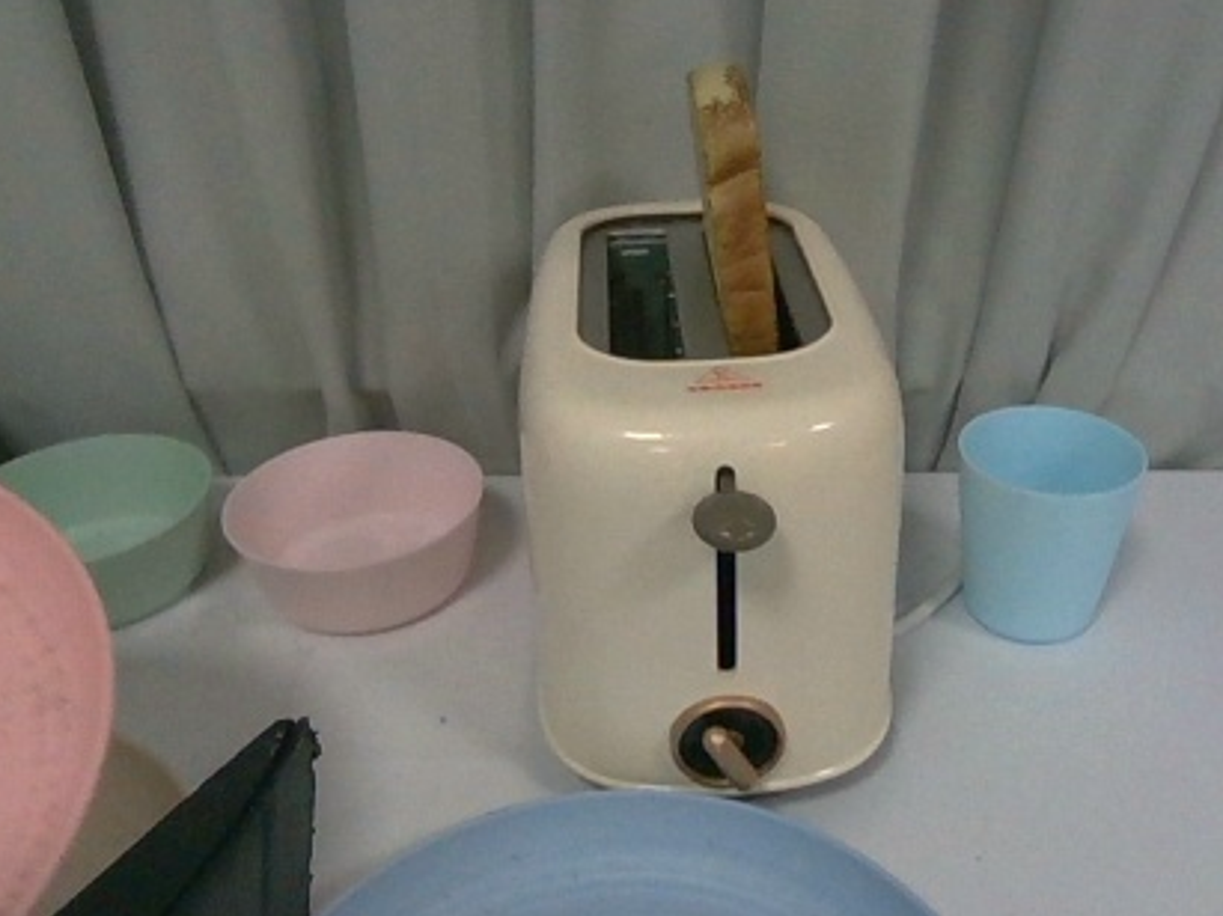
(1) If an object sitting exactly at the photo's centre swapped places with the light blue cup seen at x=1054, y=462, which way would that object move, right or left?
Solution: Right.
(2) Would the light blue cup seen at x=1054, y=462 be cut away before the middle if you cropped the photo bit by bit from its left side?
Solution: No.
